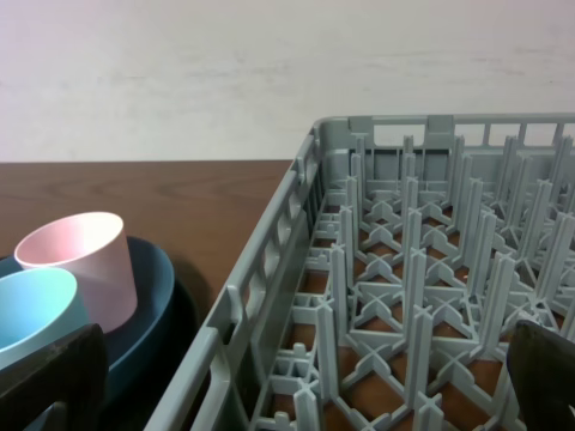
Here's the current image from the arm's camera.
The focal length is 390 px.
What's the z-distance of the point at (201,163) from the camera? Answer in a sentence.
=> In this image, the depth of the point at (201,163) is roughly 65.3 cm.
How far apart, point to point, are the point at (227,109) and the point at (11,122)? Answer in a sentence.
=> Taking depth into account, the point at (227,109) and the point at (11,122) are 39.9 cm apart.
Give me the depth of the point at (393,400). Answer in a sentence.
=> From the lens, the point at (393,400) is about 25.7 cm away.
What's nearer the camera in this picture, the point at (515,213) or the point at (97,24)? Answer in a sentence.
=> Depth-wise, of the point at (515,213) and the point at (97,24), the nearer is the point at (515,213).
How far away does the point at (11,122) sit from the point where this was shot? Answer in a sentence.
=> From the lens, the point at (11,122) is about 69.9 cm away.
Which lies at the greater depth: the point at (231,266) or the point at (227,109)? Answer in a sentence.
=> Of the point at (231,266) and the point at (227,109), the one sitting further away is the point at (227,109).
Please give distance of the point at (393,400) from the point at (201,163). Answer in a sentence.
=> Taking depth into account, the point at (393,400) and the point at (201,163) are 49.6 cm apart.
